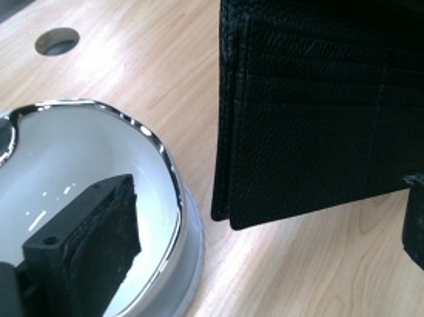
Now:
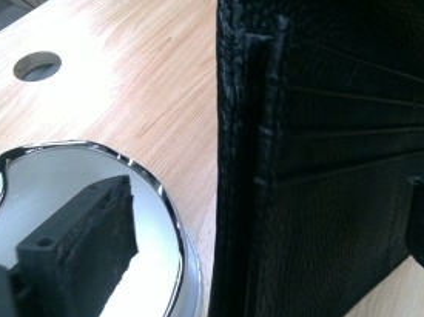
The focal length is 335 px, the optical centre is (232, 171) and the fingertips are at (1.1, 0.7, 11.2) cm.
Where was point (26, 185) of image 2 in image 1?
[39, 139]
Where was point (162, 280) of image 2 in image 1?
[161, 235]
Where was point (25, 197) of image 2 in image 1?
[38, 150]
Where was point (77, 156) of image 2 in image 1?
[87, 116]
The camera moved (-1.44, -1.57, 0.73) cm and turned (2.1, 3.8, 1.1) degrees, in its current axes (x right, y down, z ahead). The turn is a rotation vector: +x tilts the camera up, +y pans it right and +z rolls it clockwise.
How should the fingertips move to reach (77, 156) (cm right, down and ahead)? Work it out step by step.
In image 1: (87, 116)
Lens distortion: small
Without the rotation = (87, 116) rotated by (-2.1, -3.8, -1.1) degrees = (60, 130)
Shift in y = 130 − 156 = -26 px
Pixels from centre = 130 − 171 = -41 px
Depth = (focal length × move down − pixels from centre × move ahead) ÷ shift = (335 × (-1.57) − (-41) × 0.73) ÷ (-26) = (-525.95 − (-29.93)) ÷ (-26) = -496.02 ÷ (-26) = 19.1 cm
Right of the camera = (x − centre x) × depth ÷ focal length = (77 − 232) × 19.1 ÷ 335 = -8.8 cm
Down from the camera = (y − centre y) × depth ÷ focal length = (156 − 171) × 19.1 ÷ 335 = -0.9 cm
Offset = (right, down, depth) − fingertips = (-8.8, -0.9, 19.1) − (1.1, 0.7, 11.2) = (-9.9, -1.6, 7.9) cm
Between the fingers? no
